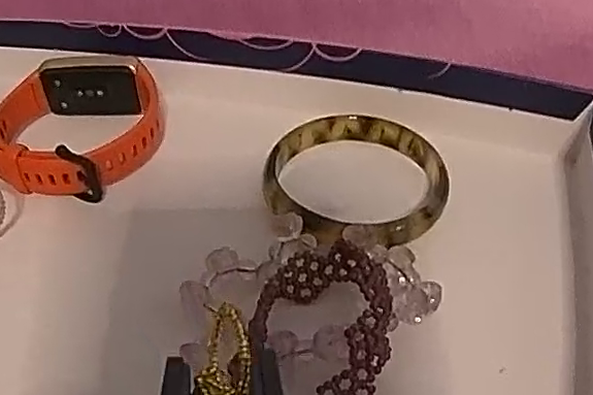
Input: Not the length, the width: how wide is the orange watch, in inches?
Output: My estimate is 2.7 inches.
Input: What distance separates the orange watch from the camera, in inches?
Output: 9.6 inches or so.
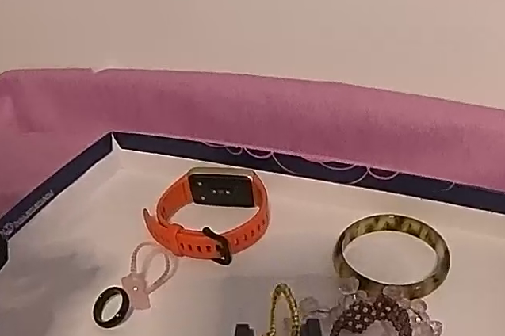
Input: What distance separates the orange watch from the camera, in inches?
Output: 11.6 inches or so.
